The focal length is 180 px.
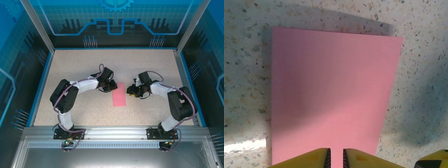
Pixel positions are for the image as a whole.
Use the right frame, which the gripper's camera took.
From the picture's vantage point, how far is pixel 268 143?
111mm

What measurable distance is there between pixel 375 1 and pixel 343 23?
1.19 inches

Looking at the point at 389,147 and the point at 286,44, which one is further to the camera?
the point at 389,147

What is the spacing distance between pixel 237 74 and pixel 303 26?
44 millimetres

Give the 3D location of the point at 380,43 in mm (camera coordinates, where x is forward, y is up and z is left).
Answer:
(132, 29, -32)

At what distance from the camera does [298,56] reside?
0.10 m

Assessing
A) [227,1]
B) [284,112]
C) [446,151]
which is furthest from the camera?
[446,151]

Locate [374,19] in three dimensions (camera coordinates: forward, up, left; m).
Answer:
(0.129, 0.046, -0.027)

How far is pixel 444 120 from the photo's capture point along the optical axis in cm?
23.3

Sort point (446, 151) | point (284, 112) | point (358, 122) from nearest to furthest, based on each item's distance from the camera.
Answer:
point (284, 112) → point (358, 122) → point (446, 151)

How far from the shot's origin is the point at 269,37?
95mm

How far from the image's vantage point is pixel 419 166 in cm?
16.5

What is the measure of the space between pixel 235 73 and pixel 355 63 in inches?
2.89

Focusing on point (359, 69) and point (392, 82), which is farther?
point (392, 82)

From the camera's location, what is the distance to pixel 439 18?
17.0 cm

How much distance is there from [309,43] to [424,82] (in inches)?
5.30

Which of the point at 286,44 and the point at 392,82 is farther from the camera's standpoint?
the point at 392,82

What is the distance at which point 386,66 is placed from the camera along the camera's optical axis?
143 millimetres

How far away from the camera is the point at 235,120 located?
97 millimetres

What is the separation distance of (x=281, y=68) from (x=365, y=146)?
4.05 inches

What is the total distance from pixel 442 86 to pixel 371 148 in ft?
0.37

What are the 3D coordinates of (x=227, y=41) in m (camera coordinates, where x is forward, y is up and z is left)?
(0.086, 0.020, 0.052)

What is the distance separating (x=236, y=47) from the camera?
0.291 ft
